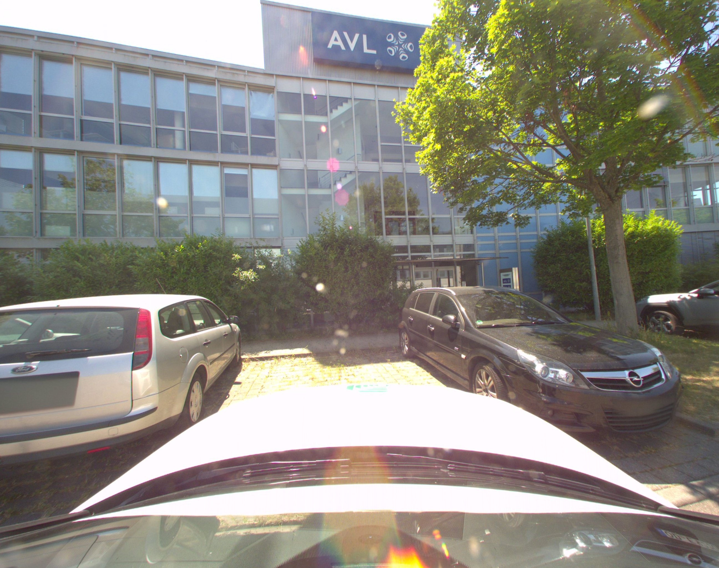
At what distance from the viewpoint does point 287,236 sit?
1277 centimetres

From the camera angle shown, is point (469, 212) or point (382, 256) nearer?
point (469, 212)

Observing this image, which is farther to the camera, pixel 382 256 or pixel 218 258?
pixel 382 256

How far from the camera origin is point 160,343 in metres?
2.46

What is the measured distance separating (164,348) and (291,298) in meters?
5.34

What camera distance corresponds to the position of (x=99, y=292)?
7.26m

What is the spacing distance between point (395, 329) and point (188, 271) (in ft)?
20.5

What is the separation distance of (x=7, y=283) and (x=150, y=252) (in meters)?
3.07

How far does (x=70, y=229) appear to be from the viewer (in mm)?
10114

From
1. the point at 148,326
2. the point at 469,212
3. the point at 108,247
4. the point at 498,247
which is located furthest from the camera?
the point at 498,247

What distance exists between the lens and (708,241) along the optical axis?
46.9 feet

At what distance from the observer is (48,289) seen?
23.5ft

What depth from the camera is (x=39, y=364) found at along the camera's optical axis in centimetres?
202

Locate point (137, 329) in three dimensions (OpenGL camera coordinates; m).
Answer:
(-2.00, -0.41, -2.36)

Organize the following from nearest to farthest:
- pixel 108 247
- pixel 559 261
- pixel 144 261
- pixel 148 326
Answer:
1. pixel 148 326
2. pixel 144 261
3. pixel 108 247
4. pixel 559 261

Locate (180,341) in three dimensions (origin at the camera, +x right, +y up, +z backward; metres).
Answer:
(-1.86, -0.59, -2.72)

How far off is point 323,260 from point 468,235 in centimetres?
887

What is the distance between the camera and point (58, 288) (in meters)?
7.07

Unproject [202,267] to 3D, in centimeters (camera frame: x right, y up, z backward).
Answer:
(-452, 42, -751)

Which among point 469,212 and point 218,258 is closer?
point 469,212

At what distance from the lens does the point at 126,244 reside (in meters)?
9.03

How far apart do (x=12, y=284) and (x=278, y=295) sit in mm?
6793

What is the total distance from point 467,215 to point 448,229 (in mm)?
9702
